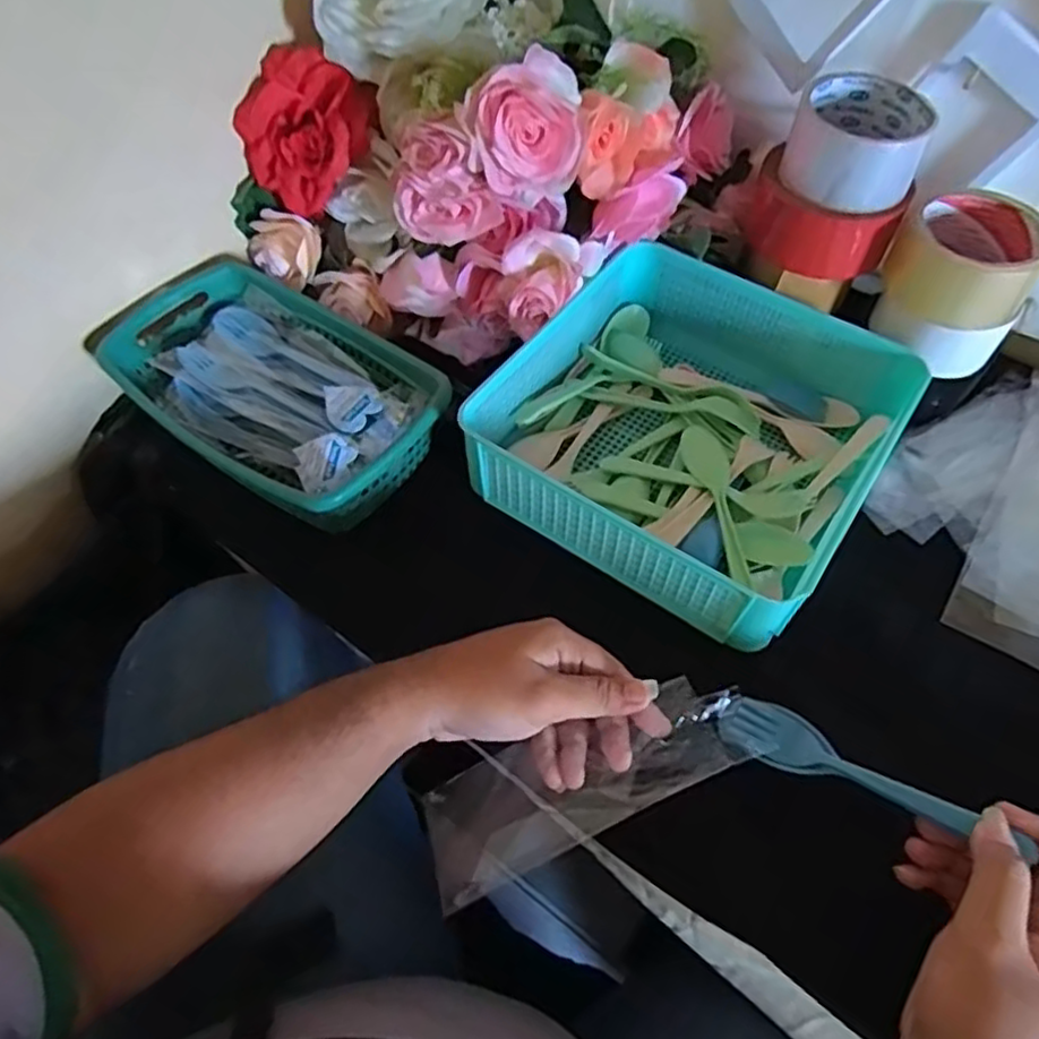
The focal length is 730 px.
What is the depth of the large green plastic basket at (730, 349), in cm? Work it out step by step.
Endpoints: (508, 357), (841, 545)
Real span ≈ 28.2 cm
Span in the image = √((841 − 508)² + (545 − 357)²) = 382 px
Distance from the camera = focal length × real span / span in the image = 730 × 28.2 / 382 = 53.9 cm
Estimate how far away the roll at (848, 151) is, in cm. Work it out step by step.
Endpoints: (880, 76), (831, 211)
Real span ≈ 9.9 cm
Span in the image = √((880 − 831)² + (211 − 76)²) = 144 px
Distance from the camera = focal length × real span / span in the image = 730 × 9.9 / 144 = 50.2 cm
